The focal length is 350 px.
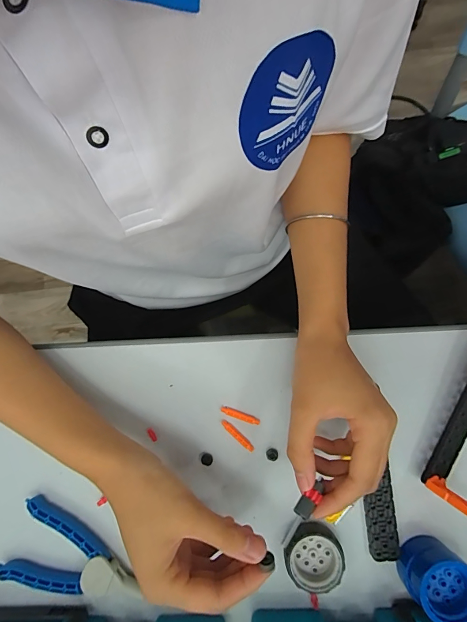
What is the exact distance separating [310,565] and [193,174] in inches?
13.08

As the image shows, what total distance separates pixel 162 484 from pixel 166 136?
0.228 metres

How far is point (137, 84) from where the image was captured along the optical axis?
16.5 centimetres

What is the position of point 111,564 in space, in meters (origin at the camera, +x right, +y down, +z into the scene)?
(-0.106, 0.221, 0.304)

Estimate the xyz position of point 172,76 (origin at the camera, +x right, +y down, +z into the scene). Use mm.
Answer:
(-29, -112, 167)

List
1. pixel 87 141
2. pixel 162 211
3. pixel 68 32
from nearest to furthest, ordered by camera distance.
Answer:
pixel 68 32 → pixel 87 141 → pixel 162 211

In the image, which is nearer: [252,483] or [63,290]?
[252,483]

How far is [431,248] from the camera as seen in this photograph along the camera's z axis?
0.609 meters

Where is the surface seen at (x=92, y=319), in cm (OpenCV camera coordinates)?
(-22.2, 1.3, 55.1)

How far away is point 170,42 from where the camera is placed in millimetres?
155

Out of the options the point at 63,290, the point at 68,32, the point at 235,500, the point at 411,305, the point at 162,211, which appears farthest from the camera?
the point at 63,290

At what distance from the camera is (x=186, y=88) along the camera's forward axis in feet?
0.561

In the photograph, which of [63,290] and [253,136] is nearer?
[253,136]

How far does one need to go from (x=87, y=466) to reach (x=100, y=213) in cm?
18.2

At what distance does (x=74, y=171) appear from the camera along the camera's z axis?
0.187 m

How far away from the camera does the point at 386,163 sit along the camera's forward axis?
60.2cm

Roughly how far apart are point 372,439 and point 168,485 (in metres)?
0.149

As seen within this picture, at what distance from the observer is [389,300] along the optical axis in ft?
1.946

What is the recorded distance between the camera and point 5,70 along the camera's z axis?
14.5 centimetres

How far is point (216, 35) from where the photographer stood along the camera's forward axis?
15.6 centimetres

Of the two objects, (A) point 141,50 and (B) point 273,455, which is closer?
(A) point 141,50

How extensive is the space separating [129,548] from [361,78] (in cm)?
37.7

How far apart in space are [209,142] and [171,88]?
0.103 feet
